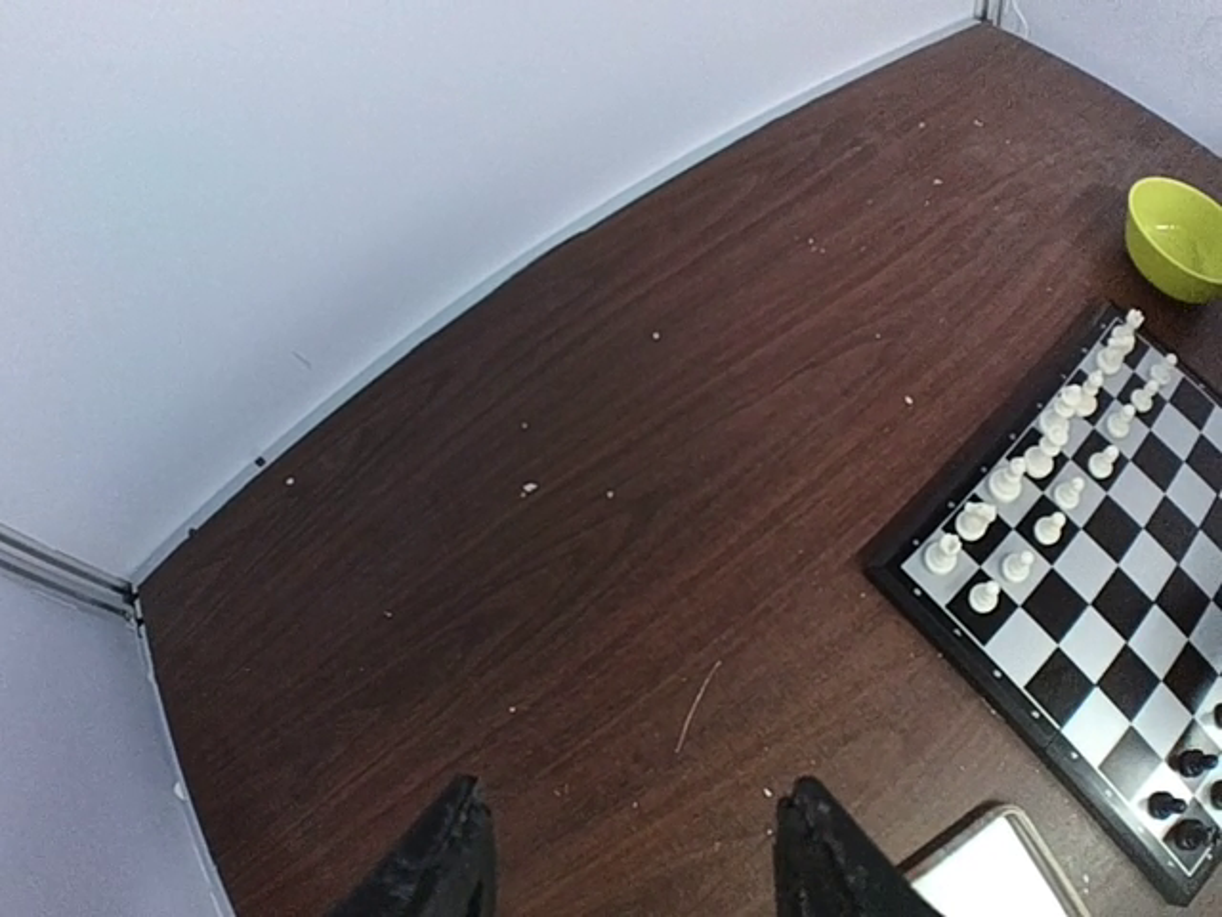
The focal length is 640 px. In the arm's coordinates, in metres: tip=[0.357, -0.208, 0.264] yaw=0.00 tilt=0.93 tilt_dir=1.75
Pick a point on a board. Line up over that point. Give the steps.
Board: at (1096, 654)
Where the gripper would land: (742, 794)
Error right in the picture ≈ 0.203 m
Error up in the picture ≈ 0.049 m
Picture right, in the arm's axes = (cos(yaw), sin(yaw)) = (cos(0.00), sin(0.00)) = (1.000, 0.000)
Picture up, in the arm's axes = (-sin(yaw), cos(yaw)) = (0.000, 1.000)
Move = error right * picture right + error up * picture up = 0.203 * (1.000, 0.000) + 0.049 * (0.000, 1.000) = (0.203, 0.049) m
New position = tip + move = (0.357, -0.208) + (0.203, 0.049) = (0.560, -0.159) m
Distance to move = sqrt(0.203^2 + 0.049^2) = 0.209 m
Lined up already (within 0.02 m)? 0.209 >= 0.02, so no
